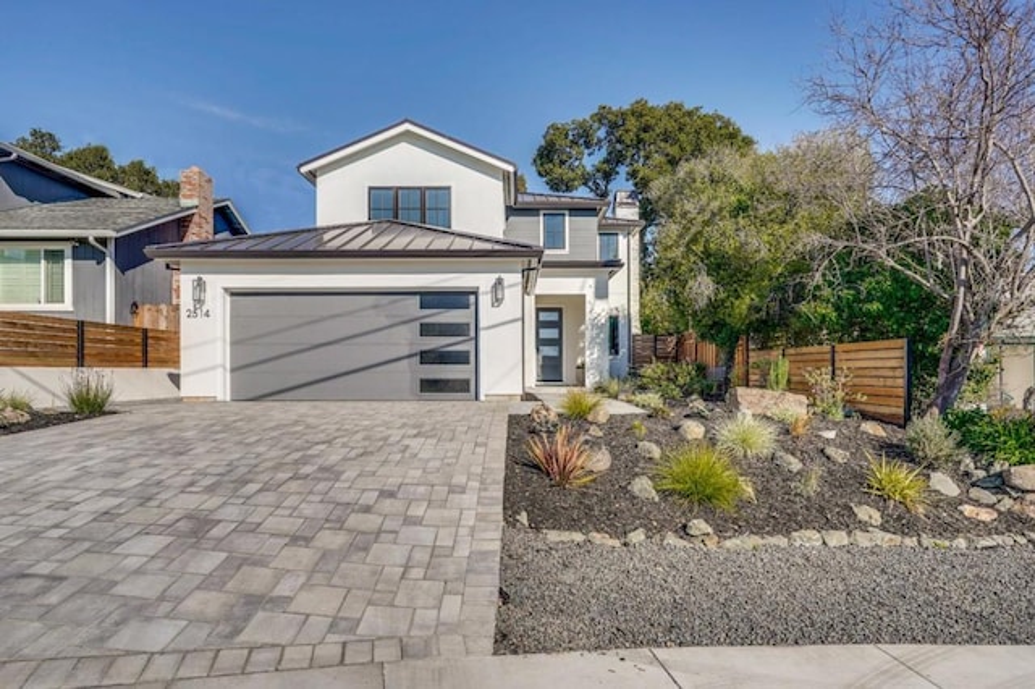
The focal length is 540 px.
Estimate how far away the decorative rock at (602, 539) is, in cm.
467.2
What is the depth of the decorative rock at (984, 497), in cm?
586.9
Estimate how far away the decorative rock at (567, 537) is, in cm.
468.4
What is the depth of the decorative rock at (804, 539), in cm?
491.0
